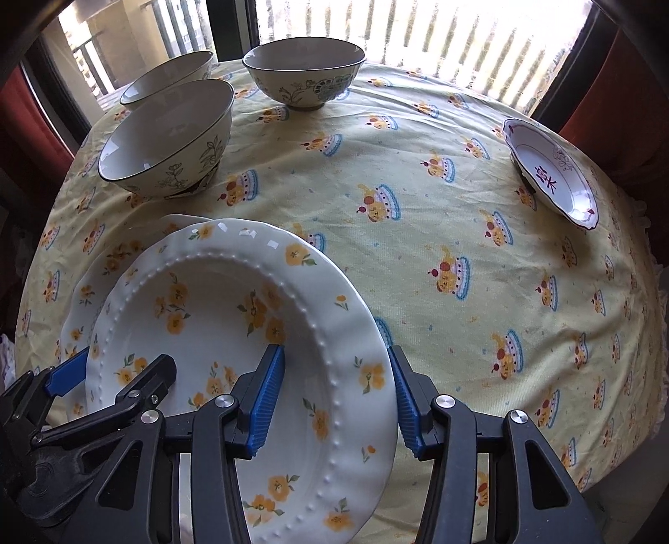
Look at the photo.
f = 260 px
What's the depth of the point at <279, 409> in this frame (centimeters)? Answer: 11.7 centimeters
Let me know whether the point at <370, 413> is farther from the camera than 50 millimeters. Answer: yes
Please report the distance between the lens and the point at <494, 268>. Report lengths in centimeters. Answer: 18.7 centimeters
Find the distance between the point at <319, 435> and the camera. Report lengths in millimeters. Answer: 95 millimeters
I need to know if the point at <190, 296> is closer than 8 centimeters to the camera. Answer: no
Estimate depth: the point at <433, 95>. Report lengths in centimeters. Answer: 26.7 centimeters
